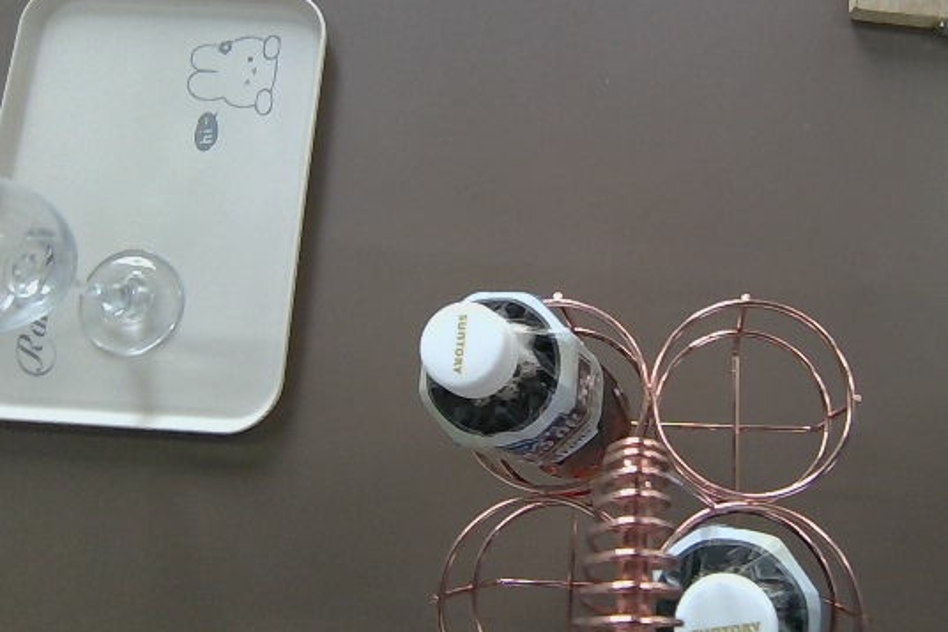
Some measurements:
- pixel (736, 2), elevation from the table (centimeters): 0.0
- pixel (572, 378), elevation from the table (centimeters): 23.2
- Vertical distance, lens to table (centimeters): 54.7
